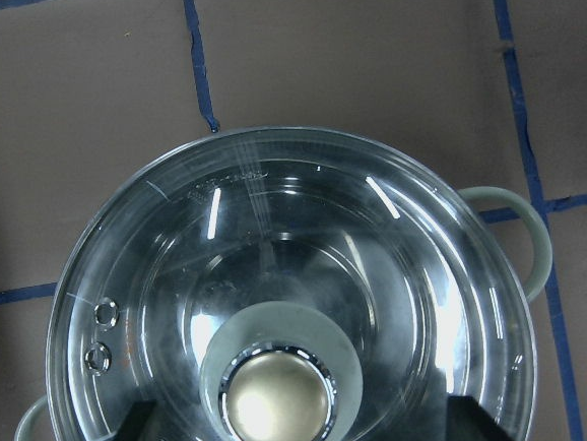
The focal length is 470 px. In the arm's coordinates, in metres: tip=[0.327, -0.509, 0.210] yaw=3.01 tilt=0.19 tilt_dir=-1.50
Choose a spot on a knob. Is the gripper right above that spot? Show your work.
Knob: pixel (276, 401)
Spot straight below the gripper: (297, 398)
Error right in the image ≈ -0.008 m
Error up in the image ≈ -0.001 m
Image right, in the arm's axes = (cos(yaw), sin(yaw)) = (cos(3.01), sin(3.01)) = (-0.991, 0.131)
Image up, in the arm's axes = (-sin(yaw), cos(yaw)) = (-0.131, -0.991)
Move = error right · image right + error up · image up = -0.008 · (-0.991, 0.131) + (-0.001) · (-0.131, -0.991) = (0.008, 0.000) m
Target = tip + move = (0.327, -0.509) + (0.008, 0.000) = (0.335, -0.509) m
Distance to move = √(0.008² + 0.000²) = 0.008 m
Lined up (within 0.02 m)? 0.008 < 0.02, so yes
